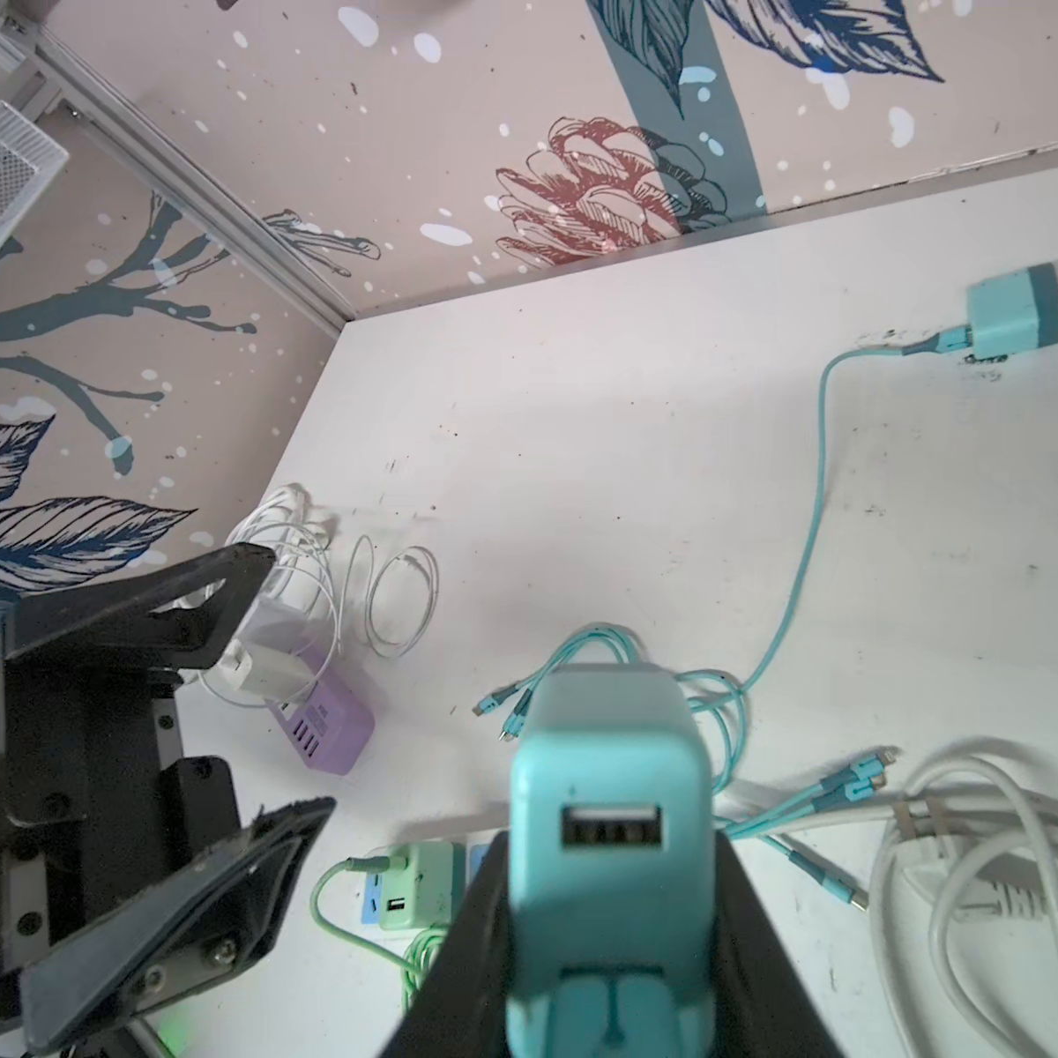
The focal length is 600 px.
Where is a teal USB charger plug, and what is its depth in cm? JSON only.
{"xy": [609, 868], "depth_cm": 7.2}
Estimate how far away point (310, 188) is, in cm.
68.9
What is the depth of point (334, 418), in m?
0.740
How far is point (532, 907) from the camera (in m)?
0.072
